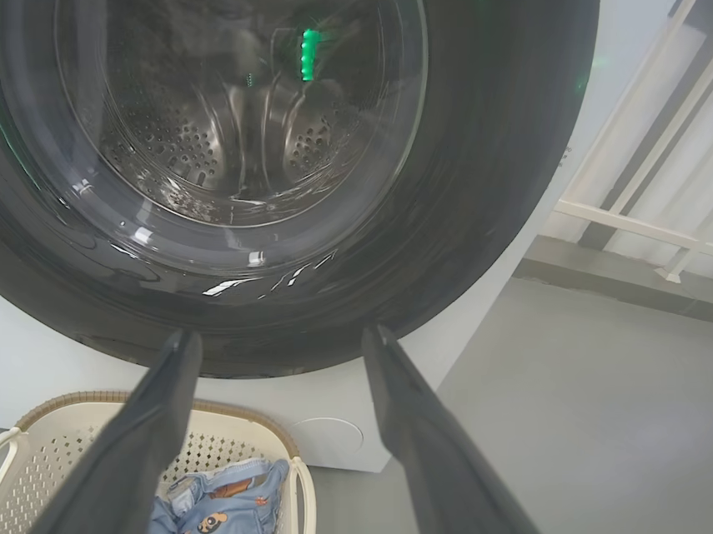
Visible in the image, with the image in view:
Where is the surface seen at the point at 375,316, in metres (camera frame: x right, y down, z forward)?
(0.015, 0.041, 0.350)

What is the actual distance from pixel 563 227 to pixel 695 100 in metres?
0.467

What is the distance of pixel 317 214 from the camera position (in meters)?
0.361

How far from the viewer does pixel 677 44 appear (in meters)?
1.039

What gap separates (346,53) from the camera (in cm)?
29.6

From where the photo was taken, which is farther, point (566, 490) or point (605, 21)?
point (566, 490)

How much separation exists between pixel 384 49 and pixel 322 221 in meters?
0.141

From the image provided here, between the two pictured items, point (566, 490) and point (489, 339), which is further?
point (489, 339)

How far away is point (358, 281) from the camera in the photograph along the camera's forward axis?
345 millimetres

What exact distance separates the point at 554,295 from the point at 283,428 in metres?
1.037

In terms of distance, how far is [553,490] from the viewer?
2.214 feet

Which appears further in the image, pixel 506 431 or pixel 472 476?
pixel 506 431

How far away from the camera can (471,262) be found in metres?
0.326

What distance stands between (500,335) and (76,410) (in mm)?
865

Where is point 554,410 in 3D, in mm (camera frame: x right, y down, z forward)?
(371, 272, 836)

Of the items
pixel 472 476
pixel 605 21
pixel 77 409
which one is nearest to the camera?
pixel 472 476

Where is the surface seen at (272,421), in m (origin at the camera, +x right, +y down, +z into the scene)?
(-0.092, 0.171, 0.443)

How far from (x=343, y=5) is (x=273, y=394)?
374 mm

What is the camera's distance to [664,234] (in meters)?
1.338

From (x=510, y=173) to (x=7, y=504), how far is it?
497mm

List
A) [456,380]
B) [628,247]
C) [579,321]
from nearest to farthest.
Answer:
[456,380]
[579,321]
[628,247]

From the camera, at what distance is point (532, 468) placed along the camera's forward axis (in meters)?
0.696

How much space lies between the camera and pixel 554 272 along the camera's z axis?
1334 millimetres
